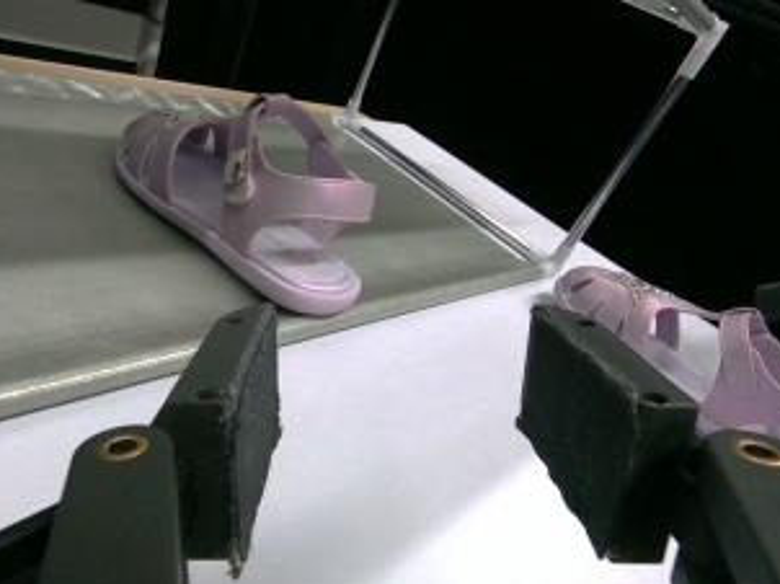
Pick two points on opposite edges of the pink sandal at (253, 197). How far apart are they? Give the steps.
True size ≈ 8.3 cm
Opposite edges: (212, 251), (311, 123)
Size in the image = sqrt((311 - 212)^2 + (251 - 123)^2) = 162 px
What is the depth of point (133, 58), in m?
1.797
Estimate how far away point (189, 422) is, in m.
0.070
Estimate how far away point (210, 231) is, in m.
0.267
